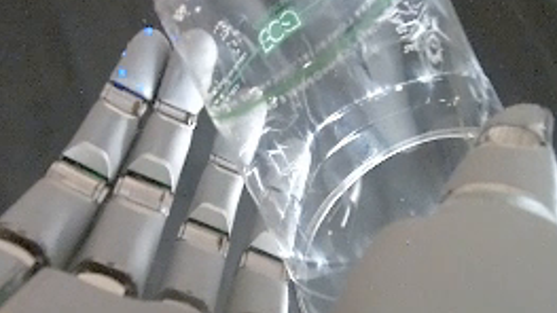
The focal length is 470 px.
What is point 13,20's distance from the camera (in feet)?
1.564

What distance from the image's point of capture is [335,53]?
0.109m

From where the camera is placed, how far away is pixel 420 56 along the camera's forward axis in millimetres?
115

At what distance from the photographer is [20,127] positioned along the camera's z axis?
46.1 centimetres

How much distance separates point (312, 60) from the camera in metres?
0.109

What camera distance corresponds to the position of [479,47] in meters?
0.805

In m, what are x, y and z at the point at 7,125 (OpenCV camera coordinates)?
(-0.275, -0.028, 0.456)

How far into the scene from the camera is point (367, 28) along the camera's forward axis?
0.110 meters

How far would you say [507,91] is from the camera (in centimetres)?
81.4

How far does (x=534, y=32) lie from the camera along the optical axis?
879 mm
